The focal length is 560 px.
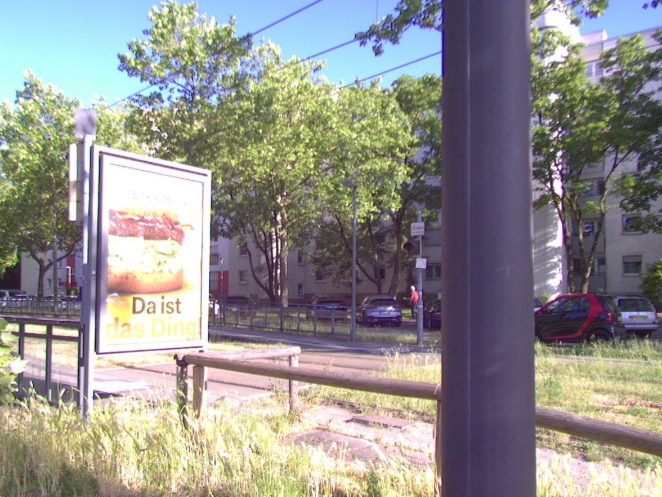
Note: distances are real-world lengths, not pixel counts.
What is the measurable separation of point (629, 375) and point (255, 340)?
30.3 ft

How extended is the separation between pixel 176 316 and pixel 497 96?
4.53 m

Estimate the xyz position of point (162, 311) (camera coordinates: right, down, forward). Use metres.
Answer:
(-1.76, 0.64, 5.69)

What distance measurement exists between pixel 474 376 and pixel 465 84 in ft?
26.0

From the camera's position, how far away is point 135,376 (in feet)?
30.0

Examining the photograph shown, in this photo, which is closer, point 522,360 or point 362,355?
point 522,360

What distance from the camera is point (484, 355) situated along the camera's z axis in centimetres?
1184

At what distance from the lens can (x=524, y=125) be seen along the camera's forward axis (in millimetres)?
2016

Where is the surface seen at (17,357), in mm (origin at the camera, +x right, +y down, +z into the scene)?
(-3055, 1029, 5189)

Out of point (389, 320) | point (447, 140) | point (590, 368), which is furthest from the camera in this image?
point (389, 320)

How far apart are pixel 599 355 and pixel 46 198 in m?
29.2

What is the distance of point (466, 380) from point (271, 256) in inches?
1474

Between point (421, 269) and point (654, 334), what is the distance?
32.4m

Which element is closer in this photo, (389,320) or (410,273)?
(389,320)

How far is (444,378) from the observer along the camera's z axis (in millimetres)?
8703

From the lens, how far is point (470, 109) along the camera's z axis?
205 centimetres

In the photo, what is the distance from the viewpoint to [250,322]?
19055 mm

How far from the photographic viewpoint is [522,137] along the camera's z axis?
205 cm

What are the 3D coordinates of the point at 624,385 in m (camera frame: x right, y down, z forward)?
(4.34, 1.99, 8.69)

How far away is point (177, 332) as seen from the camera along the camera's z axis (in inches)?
228

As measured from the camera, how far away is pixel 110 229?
5.23 metres

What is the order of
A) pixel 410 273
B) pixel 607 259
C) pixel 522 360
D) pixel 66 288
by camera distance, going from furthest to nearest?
pixel 66 288
pixel 410 273
pixel 607 259
pixel 522 360

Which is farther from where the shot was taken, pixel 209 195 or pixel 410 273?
pixel 410 273
